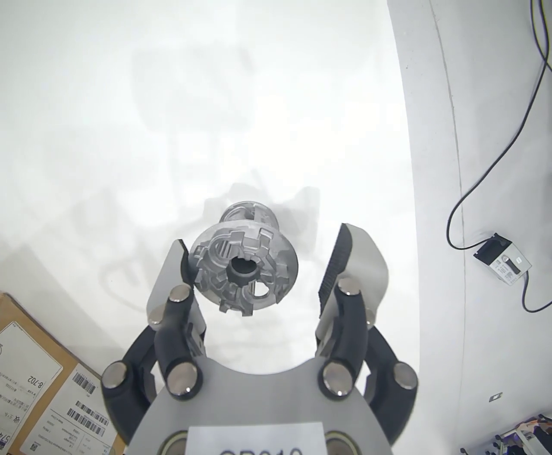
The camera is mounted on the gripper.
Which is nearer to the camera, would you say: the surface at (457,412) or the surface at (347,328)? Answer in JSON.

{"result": "surface at (347,328)"}

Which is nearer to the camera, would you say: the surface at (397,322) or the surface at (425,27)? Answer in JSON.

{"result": "surface at (397,322)"}

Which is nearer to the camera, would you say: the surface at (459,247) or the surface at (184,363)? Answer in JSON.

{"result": "surface at (184,363)"}

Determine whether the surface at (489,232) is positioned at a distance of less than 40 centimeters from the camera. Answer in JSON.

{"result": false}

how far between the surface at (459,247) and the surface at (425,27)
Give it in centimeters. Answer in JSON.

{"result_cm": 81.8}

